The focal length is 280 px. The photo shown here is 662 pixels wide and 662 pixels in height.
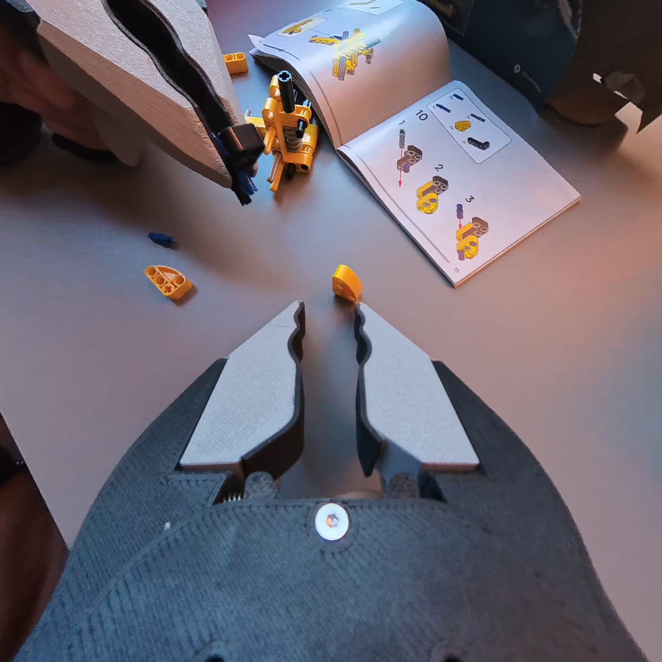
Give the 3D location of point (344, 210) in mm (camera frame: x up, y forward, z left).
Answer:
(76, 176, -9)

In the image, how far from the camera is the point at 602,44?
163mm

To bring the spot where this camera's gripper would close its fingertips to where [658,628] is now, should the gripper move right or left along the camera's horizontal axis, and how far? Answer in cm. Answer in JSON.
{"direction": "right", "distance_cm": 14.1}

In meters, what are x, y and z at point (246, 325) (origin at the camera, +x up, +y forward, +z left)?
(0.003, 0.158, 0.048)

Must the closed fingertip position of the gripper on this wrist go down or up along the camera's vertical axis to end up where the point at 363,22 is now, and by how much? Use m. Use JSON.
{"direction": "up", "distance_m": 0.188}

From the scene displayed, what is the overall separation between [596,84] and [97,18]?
286 mm

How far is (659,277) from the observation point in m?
0.159

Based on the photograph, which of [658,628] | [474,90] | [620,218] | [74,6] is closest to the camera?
[74,6]

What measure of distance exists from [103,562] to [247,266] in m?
0.144

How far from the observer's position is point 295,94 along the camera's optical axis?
18.4cm

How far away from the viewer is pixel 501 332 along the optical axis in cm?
15.4

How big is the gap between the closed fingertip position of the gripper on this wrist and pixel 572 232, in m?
0.154

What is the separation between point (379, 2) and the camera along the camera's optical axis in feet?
0.638

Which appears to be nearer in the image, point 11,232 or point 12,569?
point 12,569

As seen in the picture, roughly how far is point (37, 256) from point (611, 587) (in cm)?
34.9

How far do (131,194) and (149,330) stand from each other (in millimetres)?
96

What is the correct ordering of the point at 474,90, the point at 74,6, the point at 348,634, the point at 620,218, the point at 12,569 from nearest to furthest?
the point at 348,634 → the point at 74,6 → the point at 12,569 → the point at 620,218 → the point at 474,90

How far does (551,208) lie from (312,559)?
0.217 meters

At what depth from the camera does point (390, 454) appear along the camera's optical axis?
68mm

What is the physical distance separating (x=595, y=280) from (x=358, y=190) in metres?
0.150

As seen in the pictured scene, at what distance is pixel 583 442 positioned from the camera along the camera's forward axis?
13.9 centimetres

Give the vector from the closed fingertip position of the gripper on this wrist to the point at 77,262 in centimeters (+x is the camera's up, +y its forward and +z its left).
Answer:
(2.8, 1.8, 15.5)

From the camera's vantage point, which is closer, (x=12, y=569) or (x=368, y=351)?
(x=368, y=351)

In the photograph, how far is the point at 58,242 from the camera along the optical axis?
0.174 metres

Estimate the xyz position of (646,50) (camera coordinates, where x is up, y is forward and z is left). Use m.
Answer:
(0.157, 0.156, -0.177)

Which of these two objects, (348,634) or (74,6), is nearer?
(348,634)

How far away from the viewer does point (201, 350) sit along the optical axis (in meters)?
0.155
